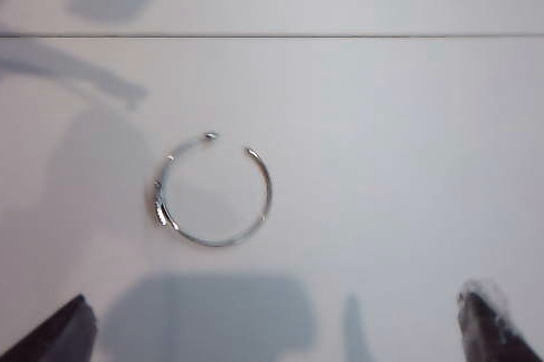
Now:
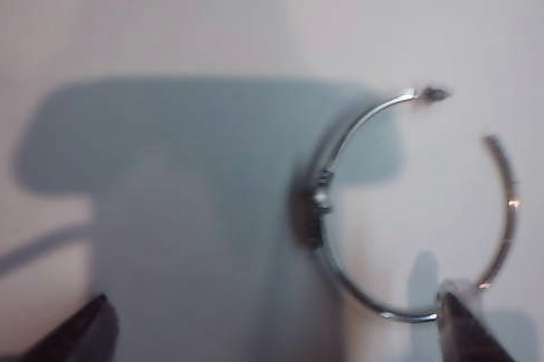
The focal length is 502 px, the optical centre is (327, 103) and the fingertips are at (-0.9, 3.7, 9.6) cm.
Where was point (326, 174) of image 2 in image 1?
[158, 182]
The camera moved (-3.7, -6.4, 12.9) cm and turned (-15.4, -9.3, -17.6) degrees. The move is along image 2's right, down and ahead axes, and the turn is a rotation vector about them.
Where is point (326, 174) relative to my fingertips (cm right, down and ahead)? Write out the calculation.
Match in image 1: (158, 182)
Lens distortion: small
Without the rotation = (158, 182) rotated by (15.4, 9.3, 17.6) degrees = (248, 7)
Parallax in y = 7 - 174 = -167 px
Pixels from centre = 7 - 103 = -96 px
Depth = (focal length * move down - pixels from centre * move ahead) / parallax = (502 * (-6.4) - (-96) * 12.9) / (-167) = (-3212.8 - (-1238.4)) / (-167) = -1974.4 / (-167) = 11.8 cm
Right of the camera = (x - centre x) * depth / focal length = (326 - 327) * 11.8 / 502 = 0.0 cm
Down from the camera = (y - centre y) * depth / focal length = (174 - 103) * 11.8 / 502 = 1.7 cm
Offset = (right, down, depth) - fingertips = (0.0, 1.7, 11.8) - (-0.9, 3.7, 9.6) = (0.9, -2.0, 2.2) cm
Between the fingers? no
